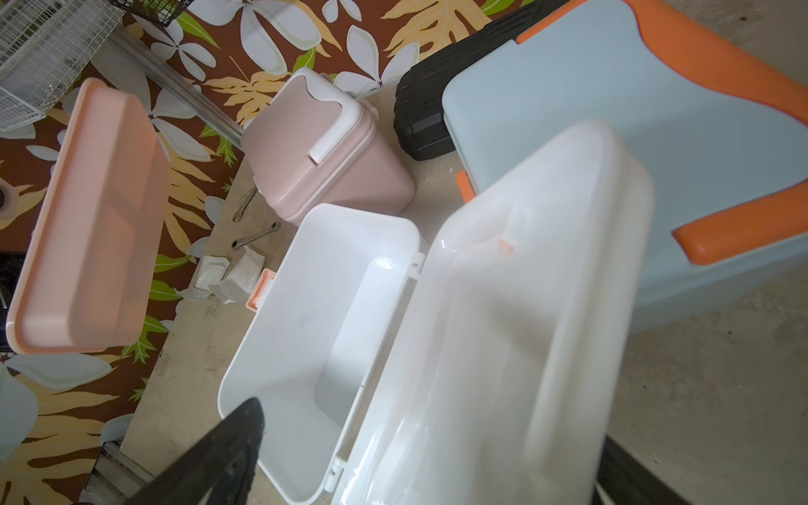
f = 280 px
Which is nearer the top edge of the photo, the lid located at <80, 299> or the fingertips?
the lid located at <80, 299>

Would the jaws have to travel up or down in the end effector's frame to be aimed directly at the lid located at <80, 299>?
down

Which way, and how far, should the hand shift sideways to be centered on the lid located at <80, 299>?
left: 24.9 centimeters

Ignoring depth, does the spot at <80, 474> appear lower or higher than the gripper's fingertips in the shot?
lower

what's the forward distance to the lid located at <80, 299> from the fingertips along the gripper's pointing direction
about 11.5 centimeters

